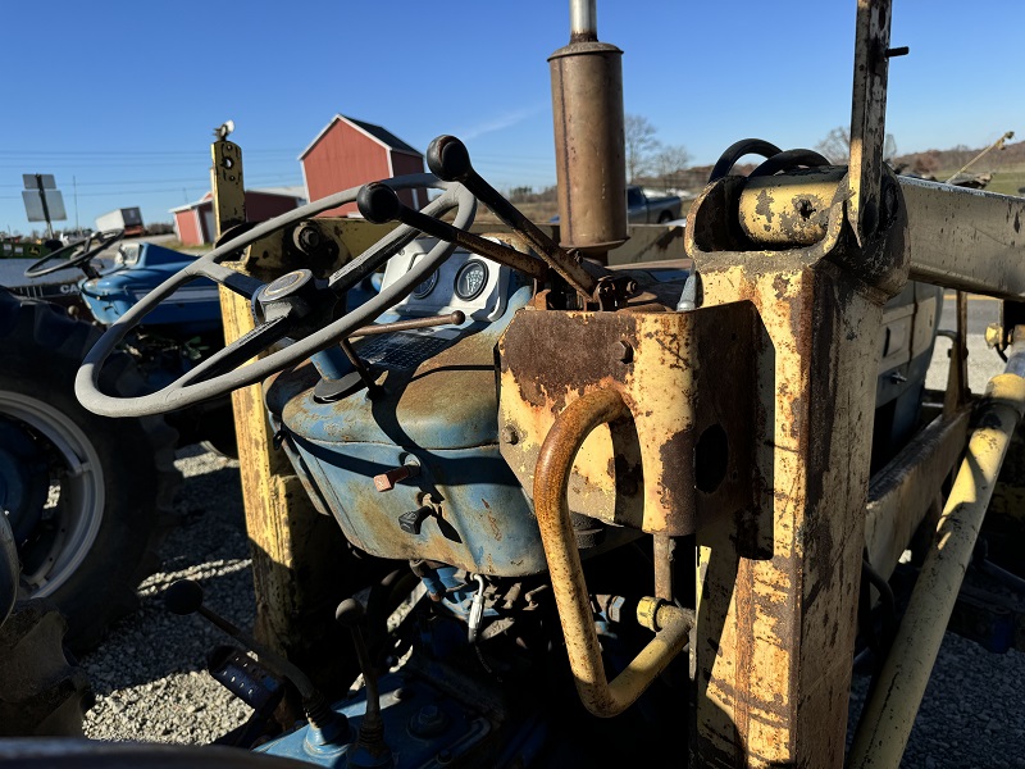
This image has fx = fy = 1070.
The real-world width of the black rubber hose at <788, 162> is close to 0.04 metres.
